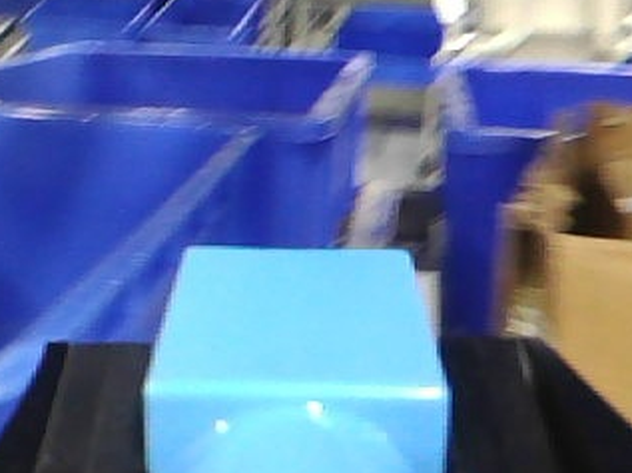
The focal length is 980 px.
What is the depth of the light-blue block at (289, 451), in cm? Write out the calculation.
True size ≈ 2.9 cm
Edge pixels: (146, 451), (445, 451)
Size in the image = 445 - 146 = 299 px
Depth = focal length · true size / size in the image = 980 · 2.9 / 299 = 9.5 cm
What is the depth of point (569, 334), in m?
0.349
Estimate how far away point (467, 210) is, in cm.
70.4
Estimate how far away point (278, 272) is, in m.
0.115
